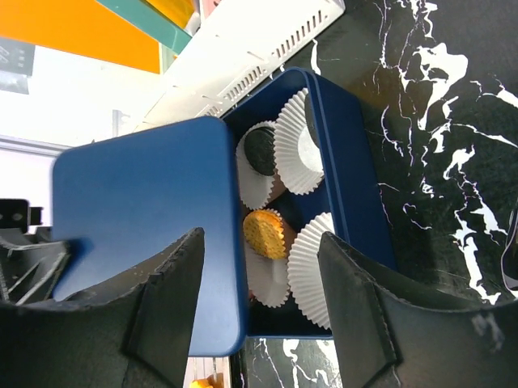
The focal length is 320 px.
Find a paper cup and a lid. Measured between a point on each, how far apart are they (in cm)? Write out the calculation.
Paper cup: pixel (304, 280), depth ≈ 23.8 cm
Lid: pixel (130, 193), depth ≈ 26.7 cm
Gap in the image plane ≈ 15.7 cm
Depth gap = 26.7 - 23.8 = 2.9 cm
Total distance = √(gap in the image plane² + depth gap²) = √(15.7² + 2.9²) = 16.0 cm
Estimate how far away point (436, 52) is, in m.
0.206
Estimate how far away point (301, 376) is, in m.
0.263
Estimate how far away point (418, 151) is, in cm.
20.9
